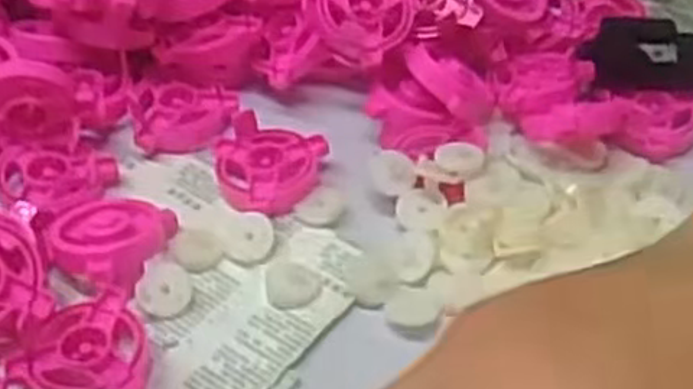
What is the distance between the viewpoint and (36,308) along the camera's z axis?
1.337 ft

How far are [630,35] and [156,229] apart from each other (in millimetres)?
257

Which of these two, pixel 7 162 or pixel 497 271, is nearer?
pixel 497 271

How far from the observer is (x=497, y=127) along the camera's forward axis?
1.656 ft

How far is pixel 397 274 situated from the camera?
43.8 cm

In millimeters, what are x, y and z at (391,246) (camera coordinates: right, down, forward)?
(20, 23, 443)

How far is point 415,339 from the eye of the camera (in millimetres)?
416

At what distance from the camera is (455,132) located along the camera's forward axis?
18.94 inches

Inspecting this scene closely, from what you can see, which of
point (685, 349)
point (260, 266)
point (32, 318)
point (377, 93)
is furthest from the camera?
point (377, 93)

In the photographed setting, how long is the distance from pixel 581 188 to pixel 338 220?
11.5 cm

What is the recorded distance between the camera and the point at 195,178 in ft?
1.604

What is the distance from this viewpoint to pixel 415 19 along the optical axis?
502 mm

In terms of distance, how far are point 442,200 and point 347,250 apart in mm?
49

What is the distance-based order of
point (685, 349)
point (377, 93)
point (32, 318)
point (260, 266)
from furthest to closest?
point (377, 93) > point (260, 266) > point (32, 318) > point (685, 349)

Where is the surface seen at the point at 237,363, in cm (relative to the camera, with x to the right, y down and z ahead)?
(-4.5, 6.9, 41.2)

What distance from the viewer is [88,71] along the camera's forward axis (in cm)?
51.7

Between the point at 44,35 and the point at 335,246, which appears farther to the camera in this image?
the point at 44,35

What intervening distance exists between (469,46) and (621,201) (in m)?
0.118

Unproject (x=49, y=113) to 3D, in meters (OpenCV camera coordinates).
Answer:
(-0.138, -0.038, 0.475)

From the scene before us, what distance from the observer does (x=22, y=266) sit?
416 mm

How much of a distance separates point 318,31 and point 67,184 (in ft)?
0.460

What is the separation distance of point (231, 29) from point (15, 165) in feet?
0.406

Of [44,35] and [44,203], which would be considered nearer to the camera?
[44,203]
